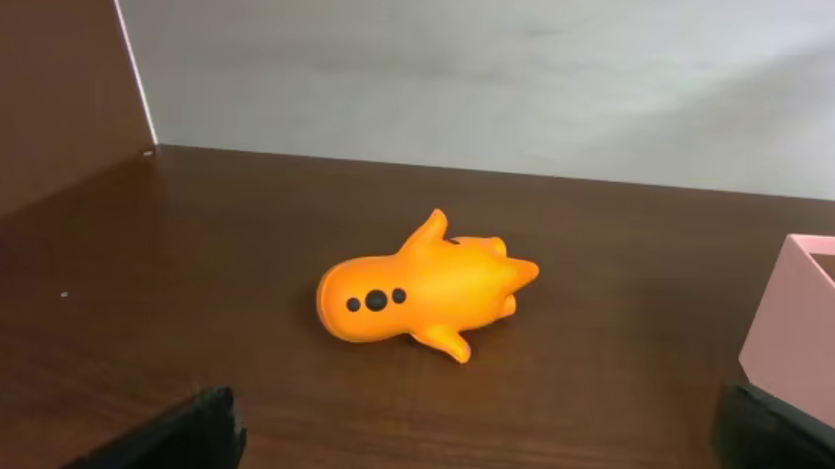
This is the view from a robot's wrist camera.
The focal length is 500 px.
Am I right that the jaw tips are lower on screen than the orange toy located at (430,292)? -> yes
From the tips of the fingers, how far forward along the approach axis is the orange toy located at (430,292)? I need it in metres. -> 0.202 metres
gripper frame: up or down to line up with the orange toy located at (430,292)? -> down
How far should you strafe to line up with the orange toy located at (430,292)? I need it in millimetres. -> 33 millimetres to the left
